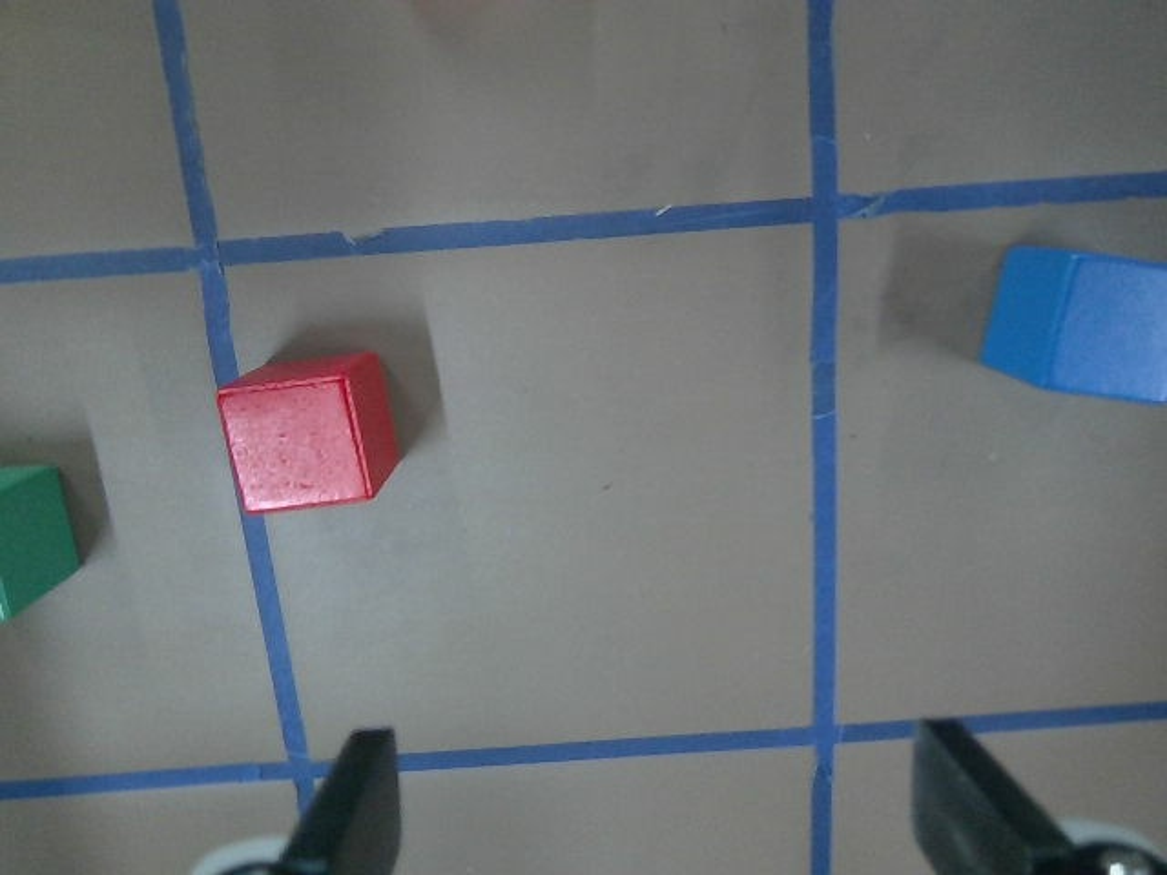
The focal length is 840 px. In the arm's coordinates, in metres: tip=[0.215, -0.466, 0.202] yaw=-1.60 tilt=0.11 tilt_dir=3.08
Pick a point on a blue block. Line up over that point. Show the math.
Blue block: at (1080, 318)
Where the gripper would land: (618, 476)
Error right in the image ≈ 0.161 m
Error up in the image ≈ 0.068 m
Image right, in the arm's axes = (cos(yaw), sin(yaw)) = (cos(-1.60), sin(-1.60)) = (-0.029, -1.000)
Image up, in the arm's axes = (-sin(yaw), cos(yaw)) = (1.000, -0.029)
Move = error right * image right + error up * image up = 0.161 * (-0.029, -1.000) + 0.068 * (1.000, -0.029) = (0.063, -0.163) m
New position = tip + move = (0.215, -0.466) + (0.063, -0.163) = (0.278, -0.629) m
Distance to move = sqrt(0.063^2 + (-0.163)^2) = 0.175 m
Lined up already (within 0.02 m)? 0.175 >= 0.02, so no
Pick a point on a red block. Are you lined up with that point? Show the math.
Red block: at (305, 423)
Where the gripper would land: (618, 476)
Error right in the image ≈ -0.114 m
Error up in the image ≈ 0.035 m
Image right, in the arm's axes = (cos(yaw), sin(yaw)) = (cos(-1.60), sin(-1.60)) = (-0.029, -1.000)
Image up, in the arm's axes = (-sin(yaw), cos(yaw)) = (1.000, -0.029)
Move = error right * image right + error up * image up = -0.114 * (-0.029, -1.000) + 0.035 * (1.000, -0.029) = (0.038, 0.113) m
New position = tip + move = (0.215, -0.466) + (0.038, 0.113) = (0.253, -0.353) m
Distance to move = sqrt(0.038^2 + 0.113^2) = 0.119 m
Lined up (within 0.02 m)? 0.119 >= 0.02, so no
